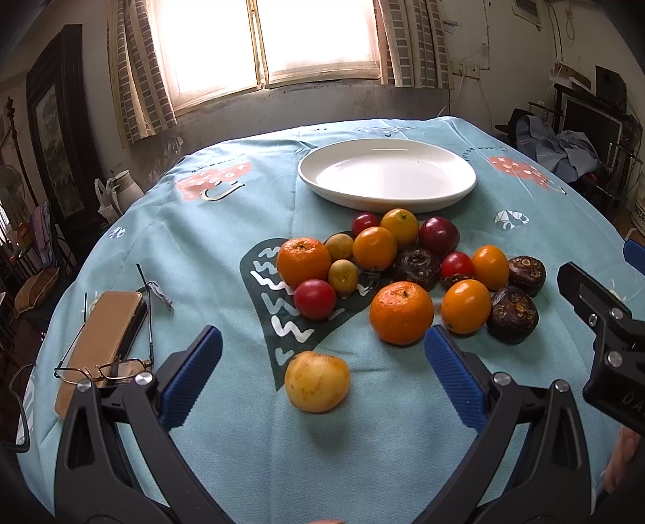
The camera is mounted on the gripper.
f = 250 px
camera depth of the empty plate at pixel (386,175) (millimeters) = 352
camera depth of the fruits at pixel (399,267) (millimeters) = 196
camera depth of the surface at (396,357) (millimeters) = 150
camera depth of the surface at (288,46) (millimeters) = 815
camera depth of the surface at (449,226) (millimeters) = 205
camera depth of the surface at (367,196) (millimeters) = 244
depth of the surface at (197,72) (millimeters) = 877
